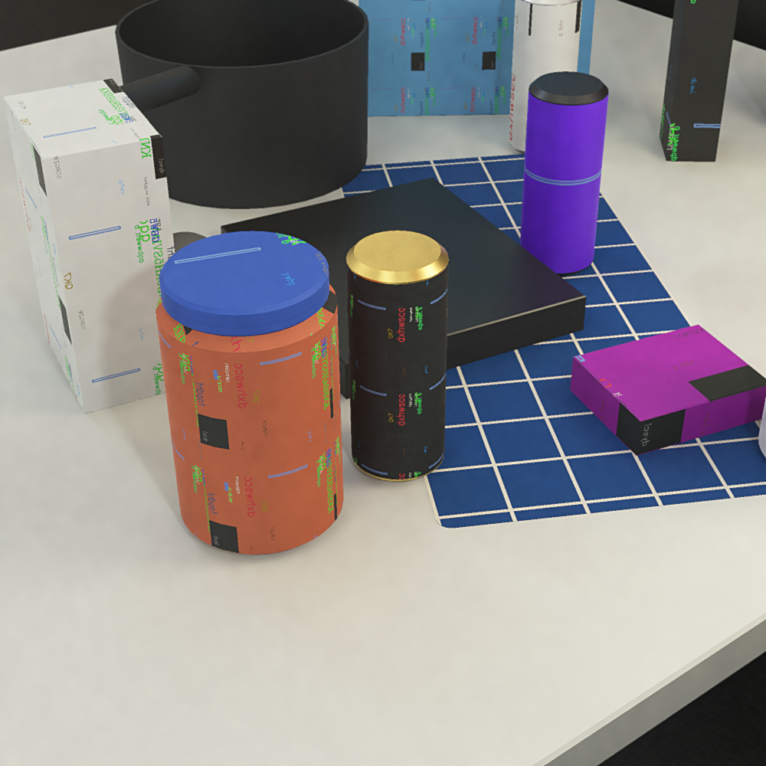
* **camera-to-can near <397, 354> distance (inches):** 26.6
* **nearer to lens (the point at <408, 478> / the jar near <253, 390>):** jar near <253, 390>
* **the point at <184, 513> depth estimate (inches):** 27.0
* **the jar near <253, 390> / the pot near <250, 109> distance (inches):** 16.2
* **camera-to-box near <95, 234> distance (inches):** 28.7
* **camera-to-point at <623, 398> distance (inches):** 29.5
